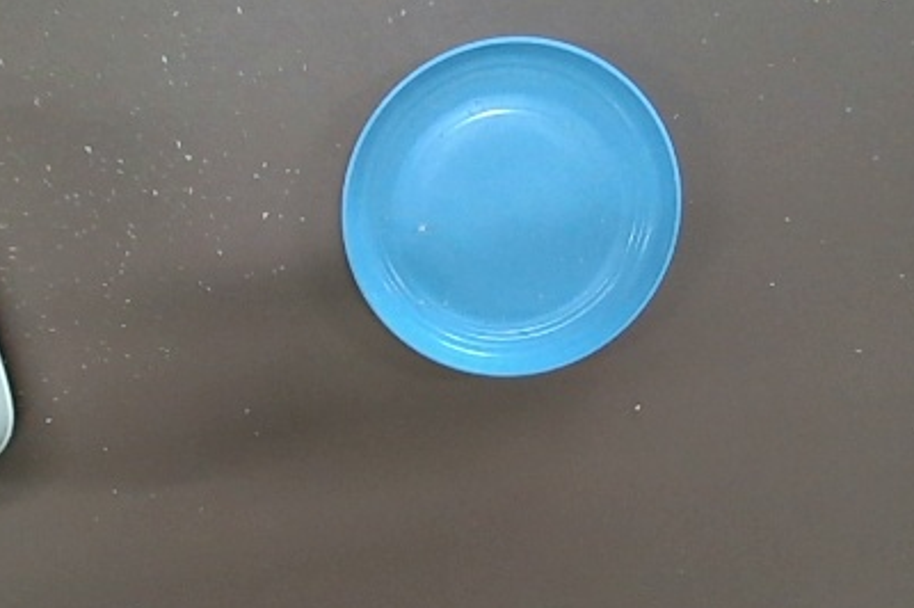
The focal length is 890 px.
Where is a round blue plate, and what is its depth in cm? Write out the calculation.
Location: (510, 202)
Edge pixels: (343, 205), (679, 205)
Span in the image = 679 - 343 = 336 px
Actual span: about 19.6 cm
Distance = focal length * actual span / span in the image = 890 * 19.6 / 336 = 51.9 cm
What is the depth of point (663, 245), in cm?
52.4
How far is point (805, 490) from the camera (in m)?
0.60
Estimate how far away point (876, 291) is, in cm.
55.8
